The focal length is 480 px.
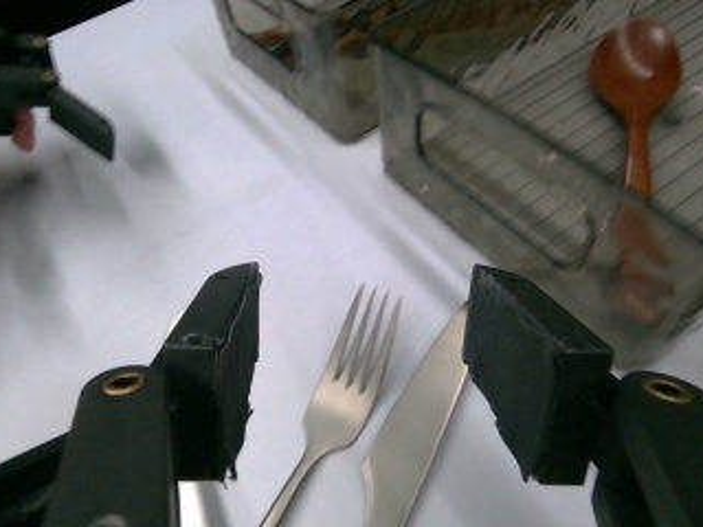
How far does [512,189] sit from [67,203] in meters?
0.25

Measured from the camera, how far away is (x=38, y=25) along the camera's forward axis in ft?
1.44

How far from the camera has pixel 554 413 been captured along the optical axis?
73 millimetres

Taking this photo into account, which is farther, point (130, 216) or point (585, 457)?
point (130, 216)

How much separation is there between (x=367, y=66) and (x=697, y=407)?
0.22 metres

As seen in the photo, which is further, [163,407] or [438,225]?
[438,225]

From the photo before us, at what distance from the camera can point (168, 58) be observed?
35.8 centimetres

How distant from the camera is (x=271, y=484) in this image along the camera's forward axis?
0.17 meters

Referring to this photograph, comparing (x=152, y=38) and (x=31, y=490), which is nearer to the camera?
(x=31, y=490)

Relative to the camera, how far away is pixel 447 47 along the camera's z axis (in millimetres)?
240

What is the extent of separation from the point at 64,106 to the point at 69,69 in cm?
17.6

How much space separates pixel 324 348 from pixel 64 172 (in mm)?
217

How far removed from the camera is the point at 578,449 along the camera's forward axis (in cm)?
7.5

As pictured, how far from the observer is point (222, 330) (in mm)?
72

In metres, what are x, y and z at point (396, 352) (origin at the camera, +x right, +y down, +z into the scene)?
(0.018, 0.036, 0.196)

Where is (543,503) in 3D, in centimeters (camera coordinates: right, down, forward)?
(6.2, 7.8, 15.9)

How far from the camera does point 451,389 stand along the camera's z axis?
0.589 feet
